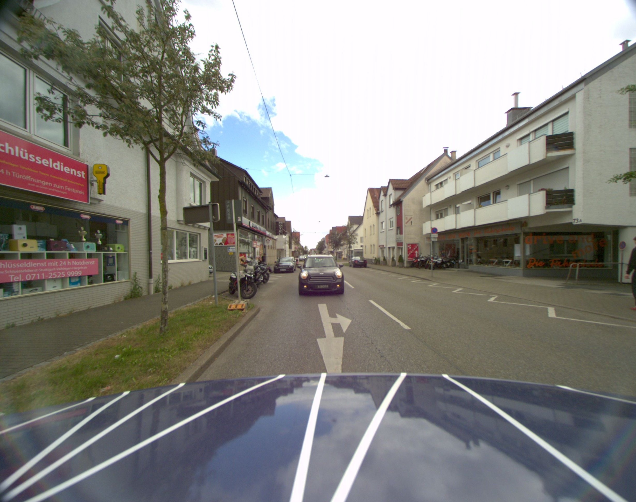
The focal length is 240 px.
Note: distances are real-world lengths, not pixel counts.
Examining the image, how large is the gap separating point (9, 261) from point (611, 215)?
67.0 ft

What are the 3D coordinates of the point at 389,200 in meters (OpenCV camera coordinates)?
(9.08, -6.30, 29.67)

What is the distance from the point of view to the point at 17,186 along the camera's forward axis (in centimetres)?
482

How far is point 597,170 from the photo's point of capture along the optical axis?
1036cm

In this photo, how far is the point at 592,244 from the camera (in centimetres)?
1493

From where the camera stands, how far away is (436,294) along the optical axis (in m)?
9.60

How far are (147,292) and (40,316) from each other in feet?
11.0

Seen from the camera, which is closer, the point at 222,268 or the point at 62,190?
the point at 62,190

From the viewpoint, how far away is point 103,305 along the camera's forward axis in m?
7.03

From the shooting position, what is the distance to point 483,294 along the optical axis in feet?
31.3

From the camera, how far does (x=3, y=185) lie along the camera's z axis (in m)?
4.62

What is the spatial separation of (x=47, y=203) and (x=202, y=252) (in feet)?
25.4

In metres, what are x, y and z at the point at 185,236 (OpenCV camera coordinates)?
(-7.53, -0.80, 13.71)

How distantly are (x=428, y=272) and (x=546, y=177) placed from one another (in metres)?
9.01

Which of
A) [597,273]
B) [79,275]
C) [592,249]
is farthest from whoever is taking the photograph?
[592,249]

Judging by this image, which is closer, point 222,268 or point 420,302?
point 420,302

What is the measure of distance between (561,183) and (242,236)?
23903mm

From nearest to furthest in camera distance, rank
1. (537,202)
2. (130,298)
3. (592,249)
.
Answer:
(130,298), (537,202), (592,249)

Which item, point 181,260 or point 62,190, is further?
point 181,260

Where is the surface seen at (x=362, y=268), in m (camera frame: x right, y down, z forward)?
(5.25, 2.07, 27.37)

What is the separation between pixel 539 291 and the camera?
9.40m

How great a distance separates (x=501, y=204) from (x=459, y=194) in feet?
15.7

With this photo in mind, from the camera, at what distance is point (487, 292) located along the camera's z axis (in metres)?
9.88
